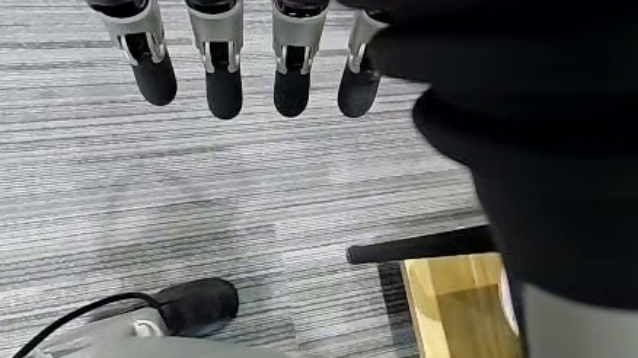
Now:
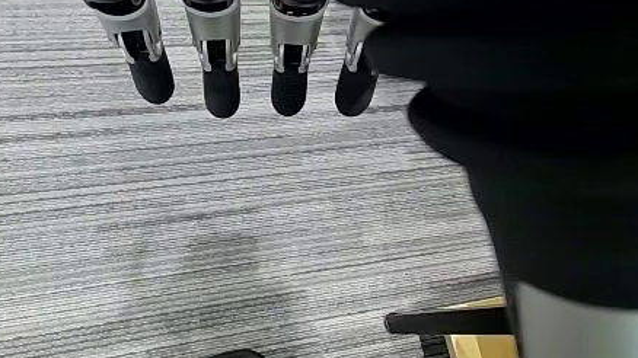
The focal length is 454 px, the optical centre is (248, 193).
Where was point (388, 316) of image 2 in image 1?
[350, 248]
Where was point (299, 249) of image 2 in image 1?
[268, 186]
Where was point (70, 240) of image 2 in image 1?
[40, 173]
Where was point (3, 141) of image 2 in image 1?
out of view
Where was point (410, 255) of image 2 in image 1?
[373, 193]
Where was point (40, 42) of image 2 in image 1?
out of view
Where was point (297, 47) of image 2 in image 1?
on the gripper
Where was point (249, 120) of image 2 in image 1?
hidden
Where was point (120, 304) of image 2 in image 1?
[92, 235]
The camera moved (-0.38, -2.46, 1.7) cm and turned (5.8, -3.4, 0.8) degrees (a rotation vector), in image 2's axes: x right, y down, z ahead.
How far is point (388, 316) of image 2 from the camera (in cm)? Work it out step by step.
In image 1: (350, 248)
Lens distortion: small
With the camera's turn undone = (350, 248) rotated by (-5.8, 3.4, -0.8) degrees = (382, 295)
Parallax in y = 295 - 316 = -21 px
Pixels from centre = 295 - 193 = 102 px
Depth = (focal length * move down - pixels from centre * move ahead) / parallax = (454 * (-2.46) - 102 * 1.7) / (-21) = (-1116.84 - 173.4) / (-21) = -1290.24 / (-21) = 61.4 cm
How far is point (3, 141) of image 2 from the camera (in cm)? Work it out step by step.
In image 1: out of view, so can't triangulate
Depth ≈ 62.1 cm
